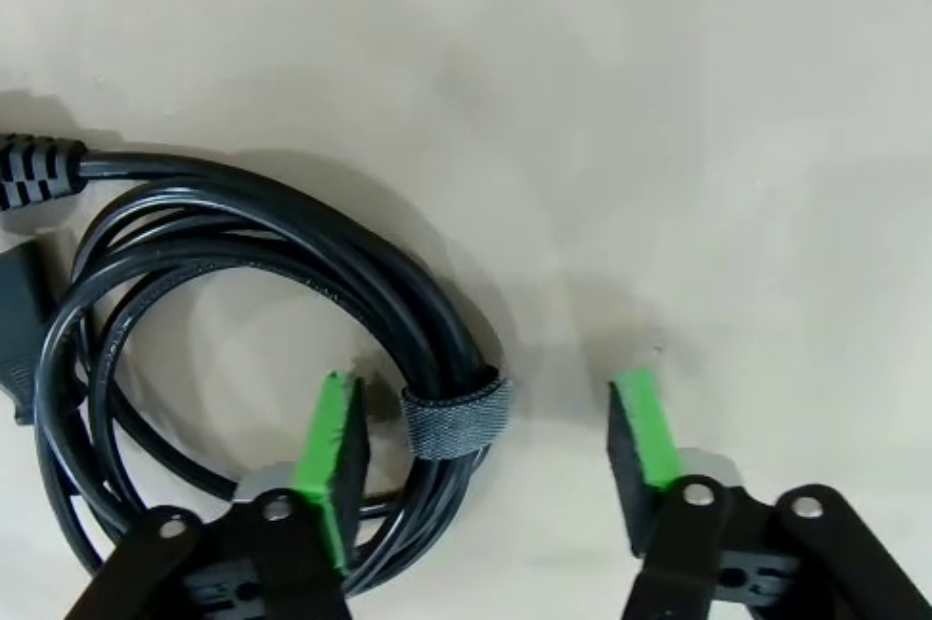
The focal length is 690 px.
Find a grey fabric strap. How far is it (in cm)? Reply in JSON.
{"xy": [452, 420], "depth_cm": 13.7}
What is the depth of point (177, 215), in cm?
13.7
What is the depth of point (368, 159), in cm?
14.1
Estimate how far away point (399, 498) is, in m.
0.15
